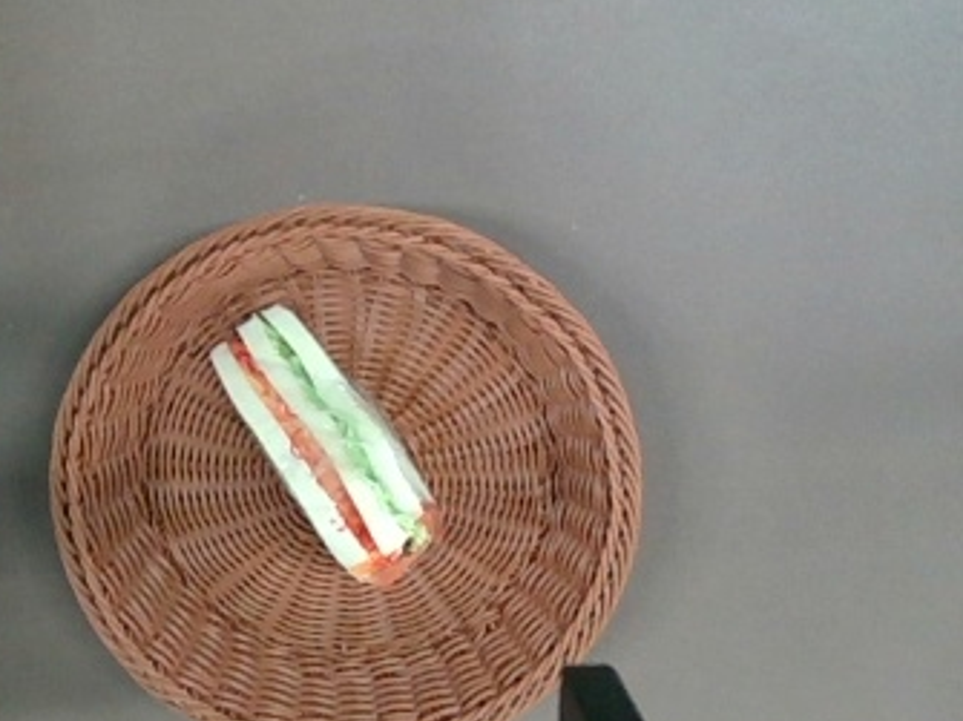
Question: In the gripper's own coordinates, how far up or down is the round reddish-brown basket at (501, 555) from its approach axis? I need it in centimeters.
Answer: In the tool frame, the vertical correction needed to align with the round reddish-brown basket at (501, 555) is 14.7 centimeters down.

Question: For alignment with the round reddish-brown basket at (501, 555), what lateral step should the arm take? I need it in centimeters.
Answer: Roughly 8.0 centimeters to the right for the round reddish-brown basket at (501, 555).

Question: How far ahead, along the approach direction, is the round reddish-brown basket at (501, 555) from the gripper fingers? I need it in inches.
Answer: Around 16.2 inches to go.

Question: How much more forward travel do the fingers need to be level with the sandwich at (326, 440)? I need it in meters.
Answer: Estimated 0.335 meters.

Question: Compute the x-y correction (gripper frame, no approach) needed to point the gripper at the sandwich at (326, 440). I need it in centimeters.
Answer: Aligning the claw with the sandwich at (326, 440) in the tool frame takes 1.0 centimeters to the left and 6.1 centimeters down.

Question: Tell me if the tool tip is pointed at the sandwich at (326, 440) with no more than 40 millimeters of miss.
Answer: nope

